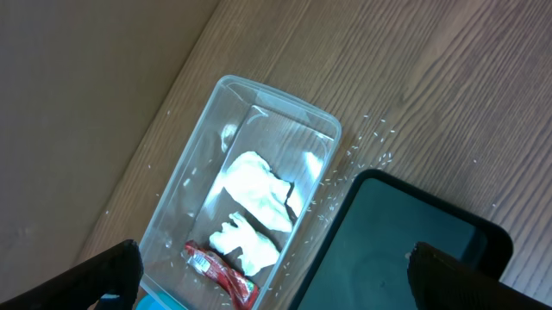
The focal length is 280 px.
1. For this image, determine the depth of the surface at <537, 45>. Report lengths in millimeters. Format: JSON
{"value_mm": 360}
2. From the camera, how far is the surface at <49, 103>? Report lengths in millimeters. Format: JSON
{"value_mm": 373}
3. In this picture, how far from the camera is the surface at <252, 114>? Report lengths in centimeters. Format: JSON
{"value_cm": 47.3}
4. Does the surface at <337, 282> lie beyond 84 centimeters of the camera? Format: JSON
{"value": false}
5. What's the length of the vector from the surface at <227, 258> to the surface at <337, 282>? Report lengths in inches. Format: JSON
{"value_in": 6.8}
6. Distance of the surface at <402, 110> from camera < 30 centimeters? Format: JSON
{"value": false}
